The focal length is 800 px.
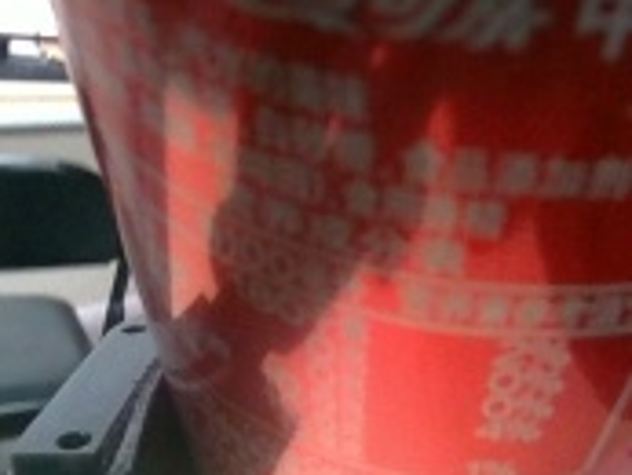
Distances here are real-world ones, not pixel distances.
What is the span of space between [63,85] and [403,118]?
1.803 meters

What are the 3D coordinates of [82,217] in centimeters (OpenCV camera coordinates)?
(-31.1, -2.5, 107.7)

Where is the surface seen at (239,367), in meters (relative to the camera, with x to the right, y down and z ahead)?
(-0.006, 0.010, 0.062)

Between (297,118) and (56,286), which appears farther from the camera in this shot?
(56,286)

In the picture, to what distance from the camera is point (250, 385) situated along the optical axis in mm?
62

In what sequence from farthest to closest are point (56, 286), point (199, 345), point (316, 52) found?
point (56, 286)
point (199, 345)
point (316, 52)

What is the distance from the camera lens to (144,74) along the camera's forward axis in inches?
1.93

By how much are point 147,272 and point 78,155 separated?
1.771 m

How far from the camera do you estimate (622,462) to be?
61mm

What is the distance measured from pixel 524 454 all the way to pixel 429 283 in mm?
18

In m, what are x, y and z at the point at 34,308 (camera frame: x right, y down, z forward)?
(-0.490, 0.126, 1.400)

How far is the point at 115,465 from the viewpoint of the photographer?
0.072 m

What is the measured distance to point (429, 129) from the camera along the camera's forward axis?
0.044 meters

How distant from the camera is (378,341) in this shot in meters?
0.054

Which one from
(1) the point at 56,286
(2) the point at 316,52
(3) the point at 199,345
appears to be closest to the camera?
(2) the point at 316,52

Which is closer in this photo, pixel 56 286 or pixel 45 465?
pixel 45 465

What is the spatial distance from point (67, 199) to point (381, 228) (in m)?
1.050

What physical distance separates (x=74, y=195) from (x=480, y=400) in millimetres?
1044

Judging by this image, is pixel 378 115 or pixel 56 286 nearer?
pixel 378 115

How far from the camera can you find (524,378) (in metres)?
0.054

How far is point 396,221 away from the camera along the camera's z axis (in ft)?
0.156

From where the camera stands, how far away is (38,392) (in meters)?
1.158
